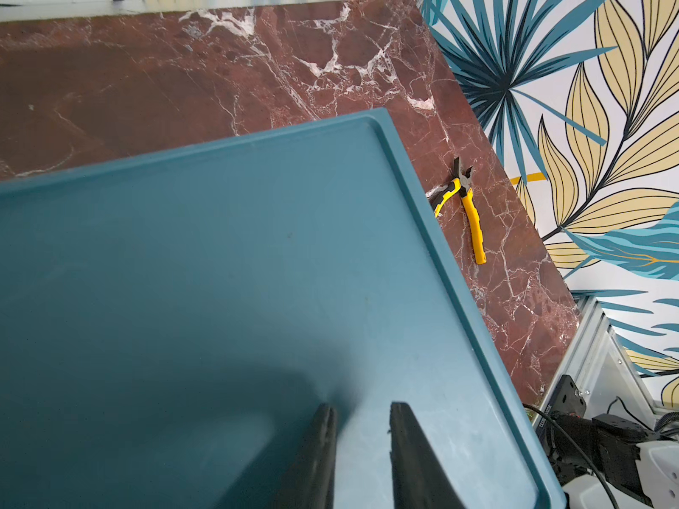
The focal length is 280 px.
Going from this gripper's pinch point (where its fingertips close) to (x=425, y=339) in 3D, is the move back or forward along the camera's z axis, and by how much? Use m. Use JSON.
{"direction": "forward", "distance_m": 0.025}

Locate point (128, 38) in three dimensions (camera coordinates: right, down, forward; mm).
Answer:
(-222, -215, 322)

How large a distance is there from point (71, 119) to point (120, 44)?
9.6 centimetres

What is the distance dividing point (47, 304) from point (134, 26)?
1.207ft

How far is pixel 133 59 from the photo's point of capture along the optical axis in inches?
12.55

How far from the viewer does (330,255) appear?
0.117 meters

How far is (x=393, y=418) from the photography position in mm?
85

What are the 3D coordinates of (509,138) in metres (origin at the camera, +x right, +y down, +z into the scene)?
(0.369, -0.234, 0.586)

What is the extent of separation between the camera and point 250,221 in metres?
0.111

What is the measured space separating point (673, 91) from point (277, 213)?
0.620 m

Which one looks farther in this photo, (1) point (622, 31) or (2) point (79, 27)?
(1) point (622, 31)

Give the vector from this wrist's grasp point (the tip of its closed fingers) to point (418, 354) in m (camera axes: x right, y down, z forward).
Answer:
(0.025, -0.011, 0.022)

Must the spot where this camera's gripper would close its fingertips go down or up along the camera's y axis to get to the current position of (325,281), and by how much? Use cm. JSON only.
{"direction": "up", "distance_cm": 4.0}

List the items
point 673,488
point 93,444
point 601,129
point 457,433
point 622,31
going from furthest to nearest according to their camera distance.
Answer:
point 601,129 → point 622,31 → point 673,488 → point 457,433 → point 93,444

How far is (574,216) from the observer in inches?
21.87

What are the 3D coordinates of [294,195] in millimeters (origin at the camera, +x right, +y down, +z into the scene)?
(-18, -22, 118)

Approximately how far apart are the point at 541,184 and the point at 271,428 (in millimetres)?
695

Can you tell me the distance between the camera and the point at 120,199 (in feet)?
0.331

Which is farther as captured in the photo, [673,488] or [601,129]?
[601,129]

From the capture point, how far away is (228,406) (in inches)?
3.61

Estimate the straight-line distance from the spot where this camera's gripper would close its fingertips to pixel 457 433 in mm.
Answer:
47

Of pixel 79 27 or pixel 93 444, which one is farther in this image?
pixel 79 27

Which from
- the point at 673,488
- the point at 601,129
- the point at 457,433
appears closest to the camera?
the point at 457,433

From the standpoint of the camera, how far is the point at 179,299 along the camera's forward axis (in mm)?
97

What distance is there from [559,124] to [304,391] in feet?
2.138

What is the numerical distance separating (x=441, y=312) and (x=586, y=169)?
0.596 metres

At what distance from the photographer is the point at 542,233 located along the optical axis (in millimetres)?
622
